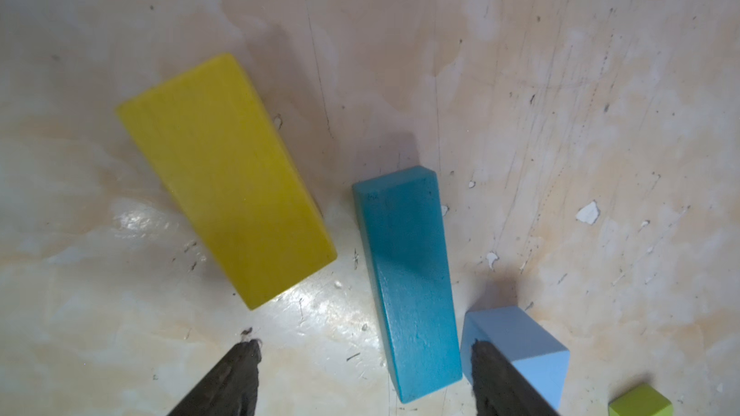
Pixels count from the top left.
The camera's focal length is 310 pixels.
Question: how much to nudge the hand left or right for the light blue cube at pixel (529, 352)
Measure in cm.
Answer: Right: 6.8 cm.

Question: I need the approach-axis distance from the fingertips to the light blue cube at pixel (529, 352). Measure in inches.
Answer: 0.7 in.

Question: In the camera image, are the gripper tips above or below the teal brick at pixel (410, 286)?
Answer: Below.

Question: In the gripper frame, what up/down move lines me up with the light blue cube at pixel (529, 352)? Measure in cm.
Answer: Down: 2.2 cm.

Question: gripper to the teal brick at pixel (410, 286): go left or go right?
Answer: Right.

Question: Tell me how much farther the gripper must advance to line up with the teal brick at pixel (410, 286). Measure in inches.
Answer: 1.0 in.

